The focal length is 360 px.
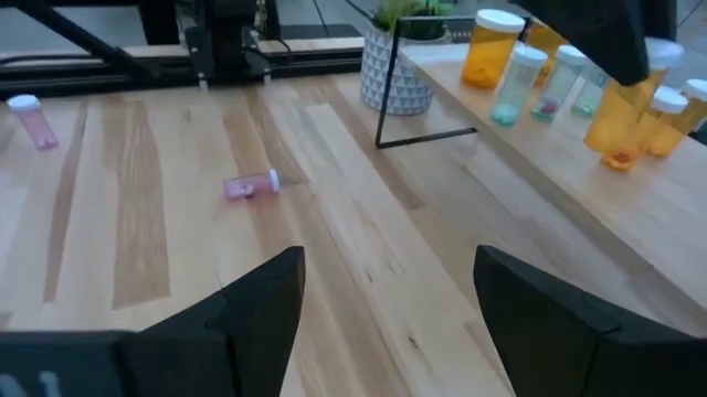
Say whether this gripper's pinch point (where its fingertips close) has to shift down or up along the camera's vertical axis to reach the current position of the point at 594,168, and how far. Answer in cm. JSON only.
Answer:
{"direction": "up", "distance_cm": 4.4}

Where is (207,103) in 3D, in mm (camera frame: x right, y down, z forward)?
(-243, -155, 569)

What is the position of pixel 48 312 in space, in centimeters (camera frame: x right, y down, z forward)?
(-26.3, 9.6, 30.0)

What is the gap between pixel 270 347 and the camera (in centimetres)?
7.6

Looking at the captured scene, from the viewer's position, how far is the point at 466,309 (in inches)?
13.71

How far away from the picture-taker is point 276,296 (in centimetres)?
7.9

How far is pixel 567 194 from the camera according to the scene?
26.1cm

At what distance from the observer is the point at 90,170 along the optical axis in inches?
16.87

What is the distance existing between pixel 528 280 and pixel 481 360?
0.896ft

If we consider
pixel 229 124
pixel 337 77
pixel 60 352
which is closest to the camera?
pixel 60 352

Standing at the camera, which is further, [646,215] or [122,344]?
[646,215]

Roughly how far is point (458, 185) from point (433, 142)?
0.100 metres

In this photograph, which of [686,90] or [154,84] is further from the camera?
[154,84]

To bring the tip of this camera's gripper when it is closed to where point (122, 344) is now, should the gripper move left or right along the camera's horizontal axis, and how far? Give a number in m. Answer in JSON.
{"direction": "left", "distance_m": 0.034}

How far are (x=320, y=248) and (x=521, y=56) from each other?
258 mm

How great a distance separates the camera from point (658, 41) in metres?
0.190

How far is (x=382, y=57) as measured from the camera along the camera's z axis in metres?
0.548

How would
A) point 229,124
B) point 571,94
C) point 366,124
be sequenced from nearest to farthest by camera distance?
point 571,94, point 229,124, point 366,124

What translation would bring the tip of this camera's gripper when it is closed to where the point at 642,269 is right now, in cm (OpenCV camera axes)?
(16.7, 2.5, 11.4)

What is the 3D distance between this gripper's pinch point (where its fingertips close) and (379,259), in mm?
276

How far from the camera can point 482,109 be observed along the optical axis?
1.115 ft

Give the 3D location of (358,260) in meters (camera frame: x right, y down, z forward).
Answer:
(-0.001, 0.064, 0.377)

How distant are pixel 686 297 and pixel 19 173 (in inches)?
24.58

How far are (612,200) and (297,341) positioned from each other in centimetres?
27.1

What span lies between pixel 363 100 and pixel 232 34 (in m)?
0.240

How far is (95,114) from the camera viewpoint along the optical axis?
514mm

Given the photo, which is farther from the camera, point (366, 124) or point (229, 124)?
point (366, 124)
